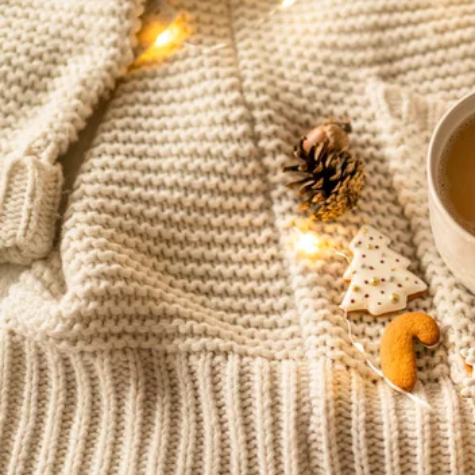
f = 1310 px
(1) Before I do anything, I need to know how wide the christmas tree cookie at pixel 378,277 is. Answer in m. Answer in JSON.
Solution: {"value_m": 0.040}
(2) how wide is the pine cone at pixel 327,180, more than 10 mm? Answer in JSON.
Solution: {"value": true}
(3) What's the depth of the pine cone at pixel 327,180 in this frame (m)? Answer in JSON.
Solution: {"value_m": 0.599}
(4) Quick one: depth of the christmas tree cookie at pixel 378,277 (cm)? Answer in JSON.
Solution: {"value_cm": 59.8}
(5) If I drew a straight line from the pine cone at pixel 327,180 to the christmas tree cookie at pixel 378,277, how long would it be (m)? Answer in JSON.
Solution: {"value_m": 0.050}
